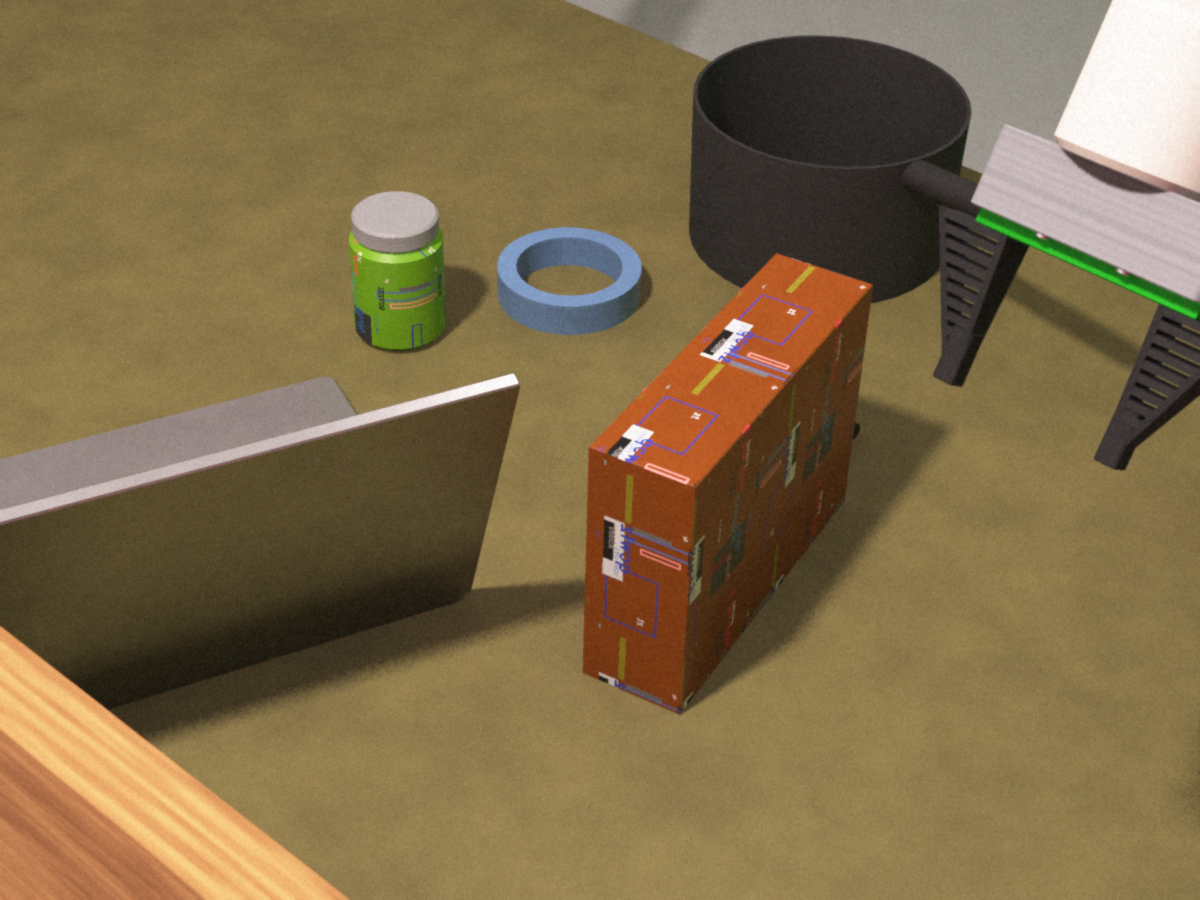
Before I do anything, I need to know how wide the roll of tape at (564, 307) is. Reply in plain English. -> The width across the roll of tape at (564, 307) works out to 0.10 meters.
The jar at (397, 271) length? Reply in plain English. -> End to end, the jar at (397, 271) spans about 0.11 meters.
For a two-finger grasp, how wide is the jar at (397, 271)? Reply in plain English. -> In reality, the jar at (397, 271) is 0.06 meters wide.
I'd like to know which is nearer the camera: the box at (720, 479) or the pot at (826, 126). Reply in plain English. -> In this photo, of the box at (720, 479) and the pot at (826, 126), the one closer to the camera is the box.
What's the 3D distance the roll of tape at (564, 307) to the pot at (826, 126)? Reply in plain English. -> The Euclidean distance from the roll of tape at (564, 307) to the pot at (826, 126) measures 0.31 meters.
What is the distance between the jar at (397, 271) and the box at (720, 479), measured point to point? Reply in plain English. -> The actual distance between the jar at (397, 271) and the box at (720, 479) is close to 0.38 meters.
